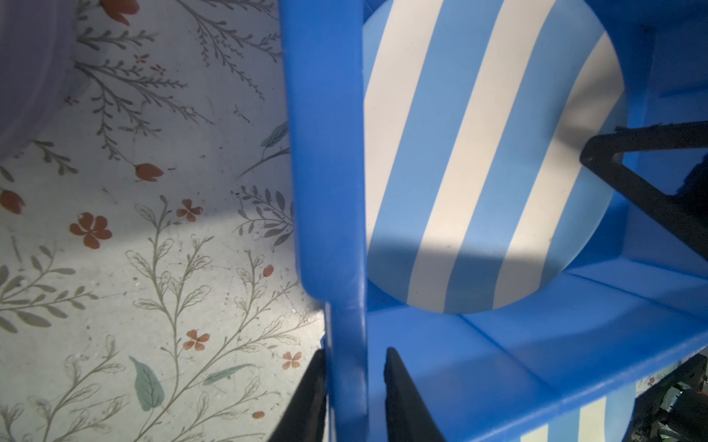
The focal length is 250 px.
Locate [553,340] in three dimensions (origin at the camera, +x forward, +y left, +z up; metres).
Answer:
(0.151, -0.121, -0.068)

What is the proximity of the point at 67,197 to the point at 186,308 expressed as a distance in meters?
0.08

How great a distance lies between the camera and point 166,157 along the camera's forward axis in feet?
0.44

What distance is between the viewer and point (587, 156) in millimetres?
148

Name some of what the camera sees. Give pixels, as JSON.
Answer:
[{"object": "lilac bowl", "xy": [27, 57]}]

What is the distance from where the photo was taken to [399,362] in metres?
0.08

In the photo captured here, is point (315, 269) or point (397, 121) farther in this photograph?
point (397, 121)

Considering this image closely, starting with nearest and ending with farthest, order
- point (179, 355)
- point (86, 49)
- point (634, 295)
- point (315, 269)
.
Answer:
point (315, 269)
point (86, 49)
point (179, 355)
point (634, 295)

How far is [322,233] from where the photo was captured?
69 mm

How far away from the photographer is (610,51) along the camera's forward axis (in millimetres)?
156

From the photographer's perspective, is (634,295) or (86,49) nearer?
(86,49)

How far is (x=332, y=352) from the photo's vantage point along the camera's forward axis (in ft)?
0.25

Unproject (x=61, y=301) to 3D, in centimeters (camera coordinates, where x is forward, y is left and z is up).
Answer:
(13.0, 15.4, -3.9)

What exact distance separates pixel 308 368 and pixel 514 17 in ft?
0.66

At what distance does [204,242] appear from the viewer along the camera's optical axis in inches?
5.81

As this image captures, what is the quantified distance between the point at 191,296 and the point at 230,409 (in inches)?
3.16

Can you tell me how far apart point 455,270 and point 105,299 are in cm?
21.2

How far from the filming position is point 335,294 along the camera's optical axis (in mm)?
73
